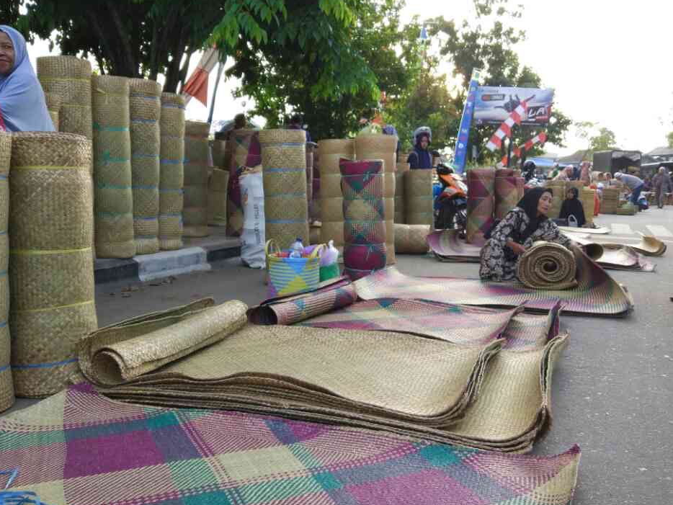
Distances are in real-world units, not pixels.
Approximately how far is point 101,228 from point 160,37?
5338 millimetres

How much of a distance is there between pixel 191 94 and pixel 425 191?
21.4ft

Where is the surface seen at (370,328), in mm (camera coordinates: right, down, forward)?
(210, 465, 4024)

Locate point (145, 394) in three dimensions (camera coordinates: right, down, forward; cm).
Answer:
(-81, 60, 276)

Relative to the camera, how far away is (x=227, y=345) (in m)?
3.38

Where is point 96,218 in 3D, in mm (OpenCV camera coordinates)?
(-2122, -300, 5809)

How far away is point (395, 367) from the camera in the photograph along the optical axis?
119 inches

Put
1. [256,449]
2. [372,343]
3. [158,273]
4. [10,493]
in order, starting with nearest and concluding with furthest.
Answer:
[10,493] < [256,449] < [372,343] < [158,273]

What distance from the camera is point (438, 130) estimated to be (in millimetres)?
27905

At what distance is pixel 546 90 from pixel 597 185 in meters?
20.1

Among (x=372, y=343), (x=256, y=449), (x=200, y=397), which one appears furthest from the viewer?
(x=372, y=343)

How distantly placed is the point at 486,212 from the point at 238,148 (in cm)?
374

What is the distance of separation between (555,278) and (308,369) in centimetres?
342

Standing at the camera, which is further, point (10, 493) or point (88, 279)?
point (88, 279)

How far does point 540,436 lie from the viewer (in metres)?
2.40

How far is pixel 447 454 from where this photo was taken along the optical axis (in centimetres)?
219

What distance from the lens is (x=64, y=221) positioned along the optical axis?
2961mm

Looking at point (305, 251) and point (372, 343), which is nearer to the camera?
point (372, 343)

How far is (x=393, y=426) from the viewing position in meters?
2.39

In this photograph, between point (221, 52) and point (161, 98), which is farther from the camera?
point (221, 52)

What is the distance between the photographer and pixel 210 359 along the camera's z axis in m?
3.11

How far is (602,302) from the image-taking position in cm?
512

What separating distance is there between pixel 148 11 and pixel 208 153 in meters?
2.34
